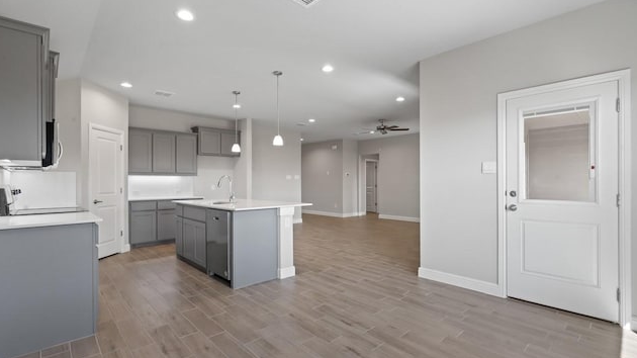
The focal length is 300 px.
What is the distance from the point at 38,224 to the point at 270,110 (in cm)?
479

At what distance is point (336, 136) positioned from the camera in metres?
9.99

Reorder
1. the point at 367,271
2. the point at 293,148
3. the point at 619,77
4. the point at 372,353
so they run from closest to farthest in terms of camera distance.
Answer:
the point at 372,353 → the point at 619,77 → the point at 367,271 → the point at 293,148

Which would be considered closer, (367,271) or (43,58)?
(43,58)

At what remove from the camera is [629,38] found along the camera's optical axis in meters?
2.52

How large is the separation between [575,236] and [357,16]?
2867mm

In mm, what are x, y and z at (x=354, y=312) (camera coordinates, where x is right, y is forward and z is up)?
(336, 2819, -1254)

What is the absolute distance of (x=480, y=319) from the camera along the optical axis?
2690 millimetres

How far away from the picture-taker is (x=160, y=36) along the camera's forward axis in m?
3.18

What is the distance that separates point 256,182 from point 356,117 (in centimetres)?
315

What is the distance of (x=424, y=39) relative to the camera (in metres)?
3.27

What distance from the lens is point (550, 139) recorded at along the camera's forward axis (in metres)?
2.97

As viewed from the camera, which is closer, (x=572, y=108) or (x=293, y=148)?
(x=572, y=108)

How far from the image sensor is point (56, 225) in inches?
88.7

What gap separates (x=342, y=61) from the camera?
385 centimetres

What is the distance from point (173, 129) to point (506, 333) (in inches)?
259

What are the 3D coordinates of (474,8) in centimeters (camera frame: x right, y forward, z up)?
(139, 269, 152)

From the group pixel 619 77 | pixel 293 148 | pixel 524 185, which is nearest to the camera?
pixel 619 77

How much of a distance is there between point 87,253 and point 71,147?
9.42 feet

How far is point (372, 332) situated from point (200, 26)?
10.6 ft

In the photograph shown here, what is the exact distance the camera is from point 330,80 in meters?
4.57

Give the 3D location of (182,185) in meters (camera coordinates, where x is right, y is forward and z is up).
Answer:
(-2.97, 6.56, -0.14)
